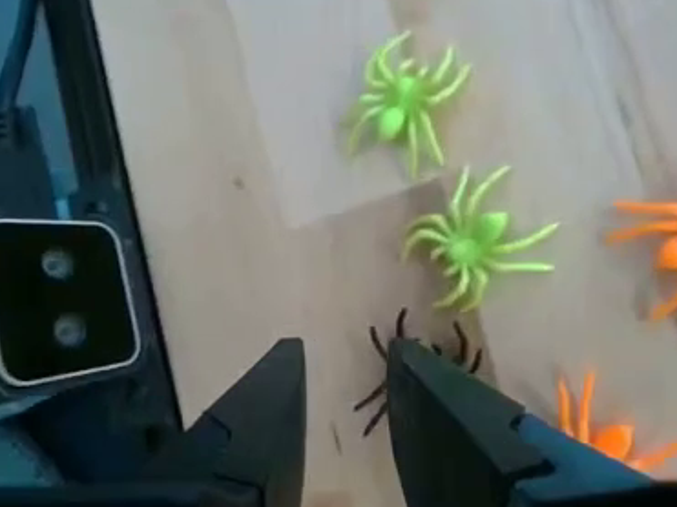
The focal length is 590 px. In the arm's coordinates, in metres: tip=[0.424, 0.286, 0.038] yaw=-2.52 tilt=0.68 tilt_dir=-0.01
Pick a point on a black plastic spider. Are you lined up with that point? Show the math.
Black plastic spider: at (400, 325)
Where the gripper would land, going straight down: (422, 342)
Gap right in the picture ≈ -0.005 m
Gap up in the picture ≈ 0.003 m
Picture right, in the arm's axes = (cos(yaw), sin(yaw)) = (cos(-2.52), sin(-2.52)) = (-0.813, -0.582)
Picture up, in the arm's axes = (-sin(yaw), cos(yaw)) = (0.582, -0.813)
Move = gap right × picture right + gap up × picture up = -0.005 × (-0.813, -0.582) + 0.003 × (0.582, -0.813) = (0.006, 0.000) m
Target = tip + move = (0.424, 0.286) + (0.006, 0.000) = (0.430, 0.286) m
Length of the move = √(0.006² + 0.000²) = 0.006 m
Lined up (within 0.02 m)? 0.006 < 0.02, so yes
